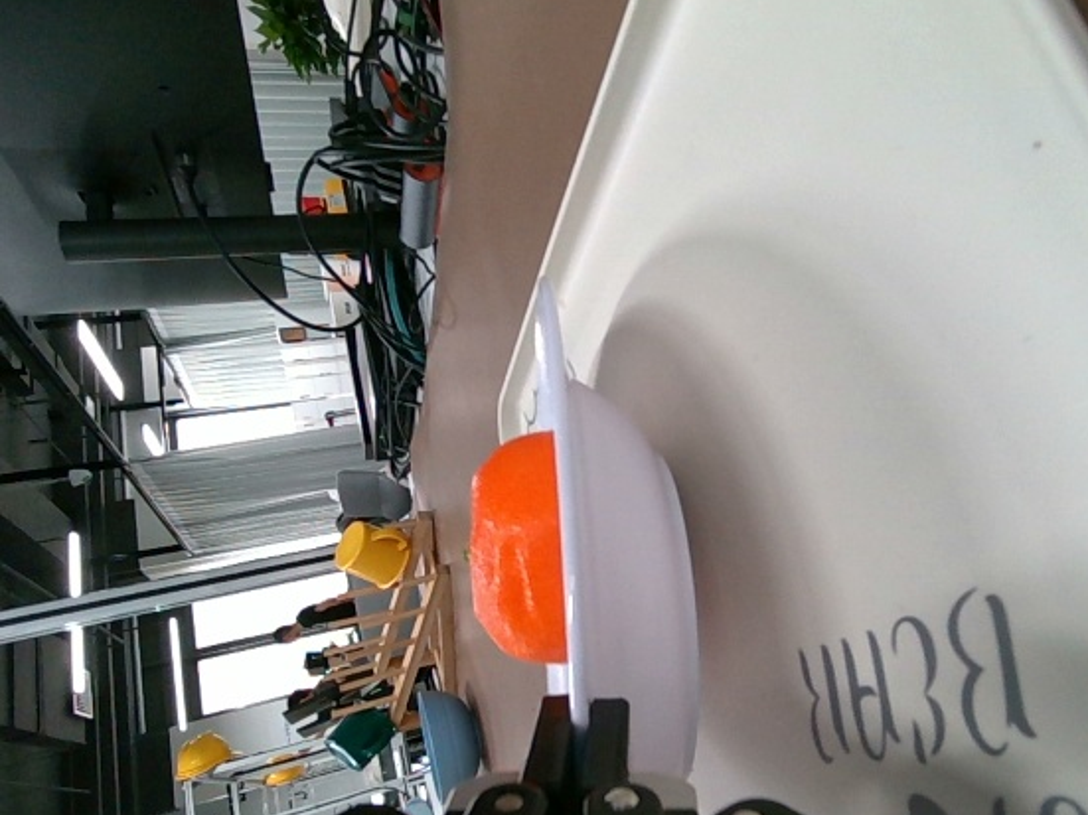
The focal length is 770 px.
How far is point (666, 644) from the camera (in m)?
0.17
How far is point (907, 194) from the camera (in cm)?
14.4
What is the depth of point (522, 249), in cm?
41.1
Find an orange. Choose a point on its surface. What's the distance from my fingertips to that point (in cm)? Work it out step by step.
Where the fingertips would meet: pixel (586, 737), depth ≈ 16.4 cm
Orange: pixel (516, 529), depth ≈ 22.5 cm
Ahead = object depth - fingertip depth = 22.5 - 16.4 = 6.1 cm
Right of the fingertips ≈ -2.4 cm
Down from the fingertips ≈ -3.9 cm
Total distance = √(ahead² + right² + down²) = √(6.1² + (-2.4)² + (-3.9)²) = 7.6 cm
